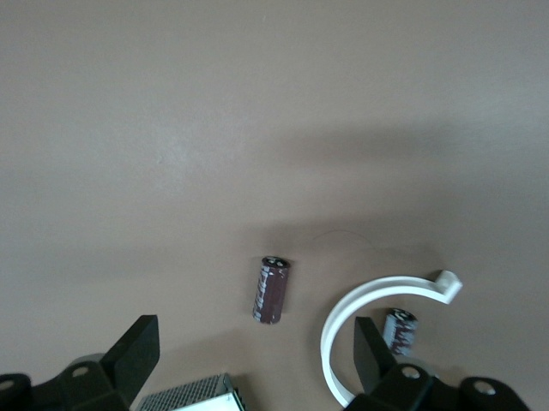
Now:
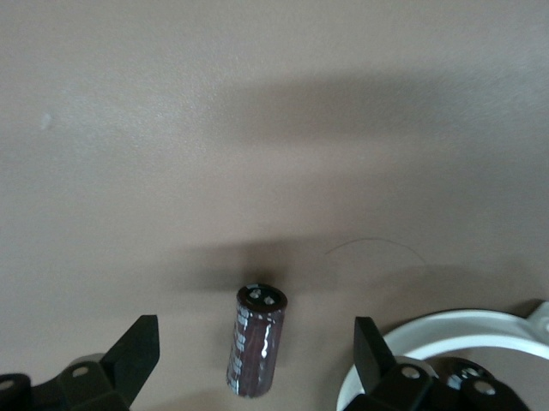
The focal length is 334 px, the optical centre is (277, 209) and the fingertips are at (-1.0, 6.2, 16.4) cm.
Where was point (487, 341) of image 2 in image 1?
[407, 290]
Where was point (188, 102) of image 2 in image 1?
[243, 146]
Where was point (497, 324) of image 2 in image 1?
[415, 283]
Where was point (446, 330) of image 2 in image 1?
[384, 285]
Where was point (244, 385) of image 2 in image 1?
[263, 315]
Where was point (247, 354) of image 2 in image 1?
[266, 295]
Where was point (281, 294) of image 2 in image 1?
[287, 262]
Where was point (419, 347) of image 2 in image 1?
[367, 293]
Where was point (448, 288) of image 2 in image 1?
[386, 262]
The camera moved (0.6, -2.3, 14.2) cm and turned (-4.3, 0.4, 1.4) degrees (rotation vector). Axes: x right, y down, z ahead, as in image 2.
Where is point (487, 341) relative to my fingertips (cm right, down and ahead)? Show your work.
In image 1: (407, 290)
Lens distortion: small
Corrected for the turn = (407, 290) rotated by (4.3, -0.4, -1.4) degrees = (404, 261)
Shift in x = 404 - 487 = -83 px
Pixels from centre = 404 - 277 = 127 px
Depth = (focal length * move right - pixels from centre * move ahead) / shift = (334 * 0.6 - 127 * 14.2) / (-83) = (200.4 - 1803.4) / (-83) = -1603 / (-83) = 19.3 cm
Right of the camera ~ 12.3 cm
Down from the camera ~ 7.8 cm
From the fingertips = (right, down, depth) - fingertips = (12.3, 7.8, 19.3) - (-1.0, 6.2, 16.4) = (13.3, 1.6, 2.9) cm
Is that point where the fingertips would close? no
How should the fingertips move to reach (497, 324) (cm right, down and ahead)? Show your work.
In image 1: (415, 283)
Lens distortion: small
Corrected for the turn = (415, 283) rotated by (4.3, -0.4, -1.4) degrees = (412, 254)
Shift in x = 412 - 497 = -85 px
Pixels from centre = 412 - 277 = 135 px
Depth = (focal length * move right - pixels from centre * move ahead) / shift = (334 * 0.6 - 135 * 14.2) / (-85) = (200.4 - 1917) / (-85) = -1716.6 / (-85) = 20.2 cm
Right of the camera ~ 13.5 cm
Down from the camera ~ 7.1 cm
From the fingertips = (right, down, depth) - fingertips = (13.5, 7.1, 20.2) - (-1.0, 6.2, 16.4) = (14.5, 0.9, 3.8) cm
Is that point where the fingertips would close? no
